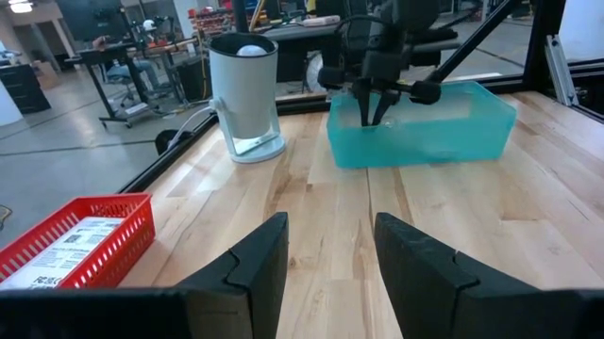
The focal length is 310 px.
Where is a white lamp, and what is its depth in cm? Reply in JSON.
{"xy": [242, 52], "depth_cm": 56.5}
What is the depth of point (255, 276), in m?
0.062
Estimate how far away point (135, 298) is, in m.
0.034
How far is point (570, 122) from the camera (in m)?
0.643
